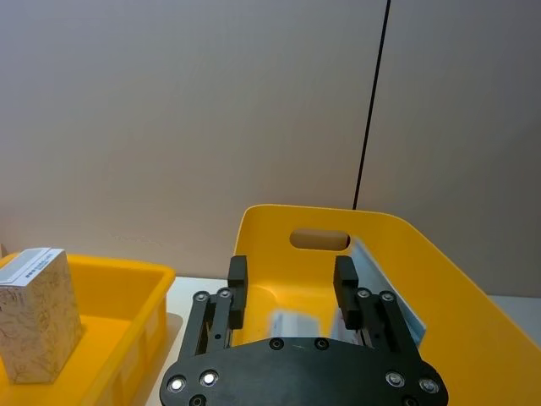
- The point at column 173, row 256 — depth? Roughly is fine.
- 456 mm
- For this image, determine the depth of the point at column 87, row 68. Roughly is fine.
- 371 mm
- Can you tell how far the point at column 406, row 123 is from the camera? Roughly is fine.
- 402 mm
